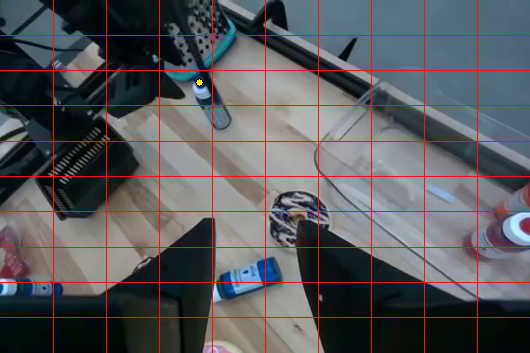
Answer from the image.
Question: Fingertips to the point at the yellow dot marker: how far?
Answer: Around 37.6 centimetres, I'd say.

